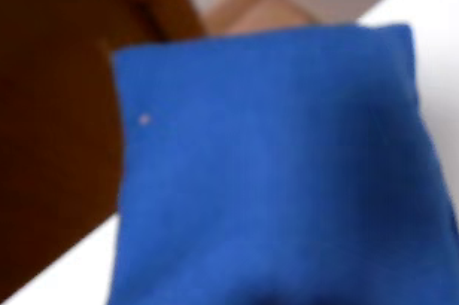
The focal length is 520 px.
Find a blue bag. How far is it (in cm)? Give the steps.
Pixel: (285, 189)
Edge pixels: (121, 187), (446, 191)
Size in pixels = sqrt((446 - 121)^2 + (191 - 187)^2) = 325 px
True size ≈ 9.2 cm
Distance from the camera = focal length * true size / size in pixels = 520 * 9.2 / 325 = 14.7 cm
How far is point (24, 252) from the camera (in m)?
0.570
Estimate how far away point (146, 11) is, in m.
0.761
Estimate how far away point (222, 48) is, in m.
0.168
